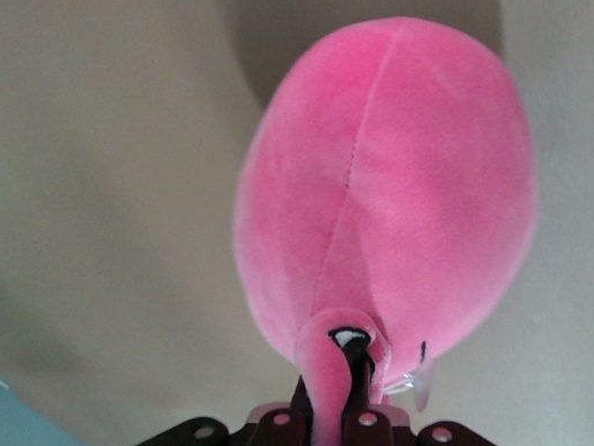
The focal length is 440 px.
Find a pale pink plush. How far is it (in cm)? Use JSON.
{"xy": [386, 199], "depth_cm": 15.1}
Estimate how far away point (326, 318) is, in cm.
14.1
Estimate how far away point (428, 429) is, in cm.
11.5
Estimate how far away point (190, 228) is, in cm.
38.2
